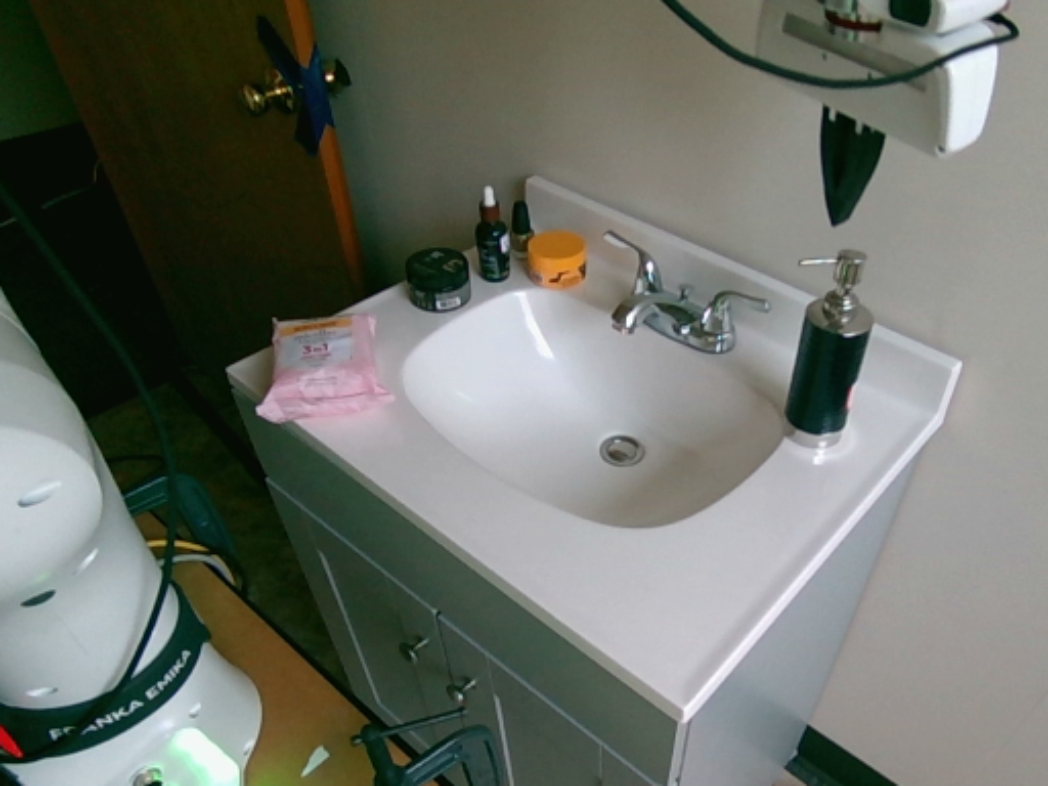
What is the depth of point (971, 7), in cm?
48.1
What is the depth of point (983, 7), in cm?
48.7
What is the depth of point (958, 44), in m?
0.49
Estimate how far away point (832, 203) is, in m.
0.66
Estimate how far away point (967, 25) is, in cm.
49.2
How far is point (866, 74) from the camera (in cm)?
56.2
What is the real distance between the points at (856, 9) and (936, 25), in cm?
6.8
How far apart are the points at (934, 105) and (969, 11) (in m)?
0.06
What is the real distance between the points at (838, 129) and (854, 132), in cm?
1.7
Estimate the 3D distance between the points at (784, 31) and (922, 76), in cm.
13.0
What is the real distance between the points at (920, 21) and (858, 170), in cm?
13.7
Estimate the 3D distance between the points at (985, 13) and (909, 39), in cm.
4.5
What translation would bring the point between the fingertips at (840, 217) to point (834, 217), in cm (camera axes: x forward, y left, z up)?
-1.0, 0.8, -0.3
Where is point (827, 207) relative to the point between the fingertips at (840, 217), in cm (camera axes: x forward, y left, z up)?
-1.0, 1.3, 0.5
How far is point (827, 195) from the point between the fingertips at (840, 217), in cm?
2.5
